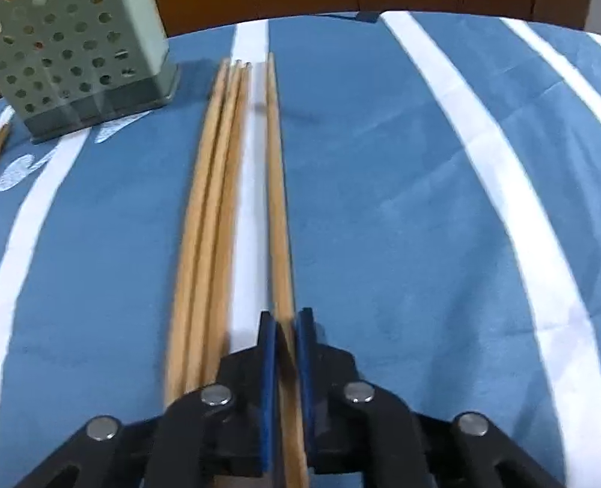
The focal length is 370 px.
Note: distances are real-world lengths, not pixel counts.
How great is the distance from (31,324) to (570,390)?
23.4 centimetres

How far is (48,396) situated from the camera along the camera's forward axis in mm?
120

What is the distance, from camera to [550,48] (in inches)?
9.66

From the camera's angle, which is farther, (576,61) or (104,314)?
(576,61)

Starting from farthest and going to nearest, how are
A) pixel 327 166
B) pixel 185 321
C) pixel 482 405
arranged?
pixel 327 166 → pixel 185 321 → pixel 482 405

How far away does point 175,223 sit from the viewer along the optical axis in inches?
6.53

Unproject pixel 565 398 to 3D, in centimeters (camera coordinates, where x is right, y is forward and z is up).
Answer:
(9.8, 10.1, -5.7)

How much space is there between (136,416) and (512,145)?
22.0 cm

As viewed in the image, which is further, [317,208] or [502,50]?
[502,50]

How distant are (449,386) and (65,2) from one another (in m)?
0.269

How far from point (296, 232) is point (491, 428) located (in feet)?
0.363

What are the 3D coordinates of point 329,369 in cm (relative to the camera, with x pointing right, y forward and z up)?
(0.8, 9.1, -3.2)

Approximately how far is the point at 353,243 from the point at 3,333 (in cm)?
17.8

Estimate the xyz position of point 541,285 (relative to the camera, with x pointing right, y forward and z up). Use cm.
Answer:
(9.9, 12.8, -1.8)

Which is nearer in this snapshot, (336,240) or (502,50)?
(336,240)

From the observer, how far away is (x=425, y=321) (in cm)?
12.7

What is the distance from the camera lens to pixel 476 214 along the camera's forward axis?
151 millimetres

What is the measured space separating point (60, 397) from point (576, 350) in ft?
0.685

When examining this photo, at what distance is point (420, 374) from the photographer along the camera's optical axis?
11.7cm

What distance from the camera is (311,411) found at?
0.076 metres

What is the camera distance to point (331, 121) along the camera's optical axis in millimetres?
196

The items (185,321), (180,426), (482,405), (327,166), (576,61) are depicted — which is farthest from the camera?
(576,61)

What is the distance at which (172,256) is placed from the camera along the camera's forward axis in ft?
0.509
